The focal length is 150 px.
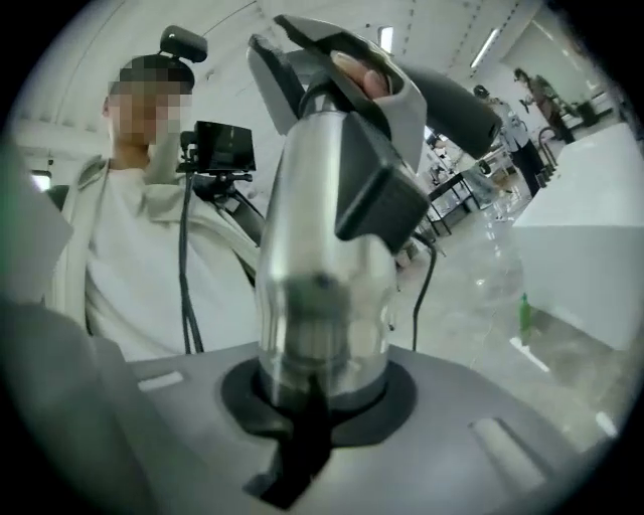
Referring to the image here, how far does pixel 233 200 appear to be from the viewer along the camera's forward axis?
302 millimetres

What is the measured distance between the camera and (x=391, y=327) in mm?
1369

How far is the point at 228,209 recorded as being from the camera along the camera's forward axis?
29.3 centimetres

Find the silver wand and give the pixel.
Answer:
(322,263)

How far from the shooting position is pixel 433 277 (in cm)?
161.7

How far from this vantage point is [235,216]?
0.307 metres
